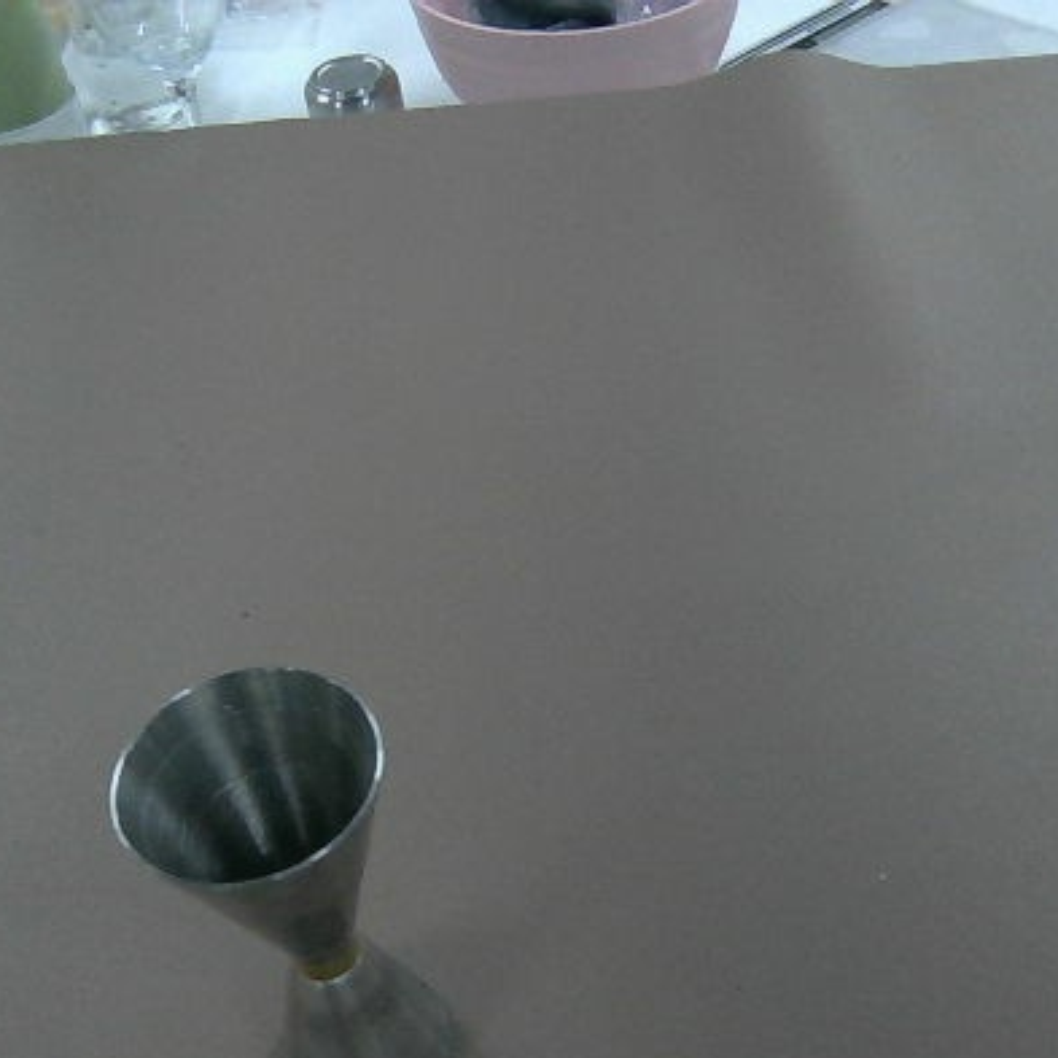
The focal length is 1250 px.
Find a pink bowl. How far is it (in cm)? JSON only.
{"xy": [491, 65], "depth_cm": 66.6}
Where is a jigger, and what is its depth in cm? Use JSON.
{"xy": [246, 787], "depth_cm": 24.5}
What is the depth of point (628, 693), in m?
0.366
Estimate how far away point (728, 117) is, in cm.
56.3
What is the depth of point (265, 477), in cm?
43.9
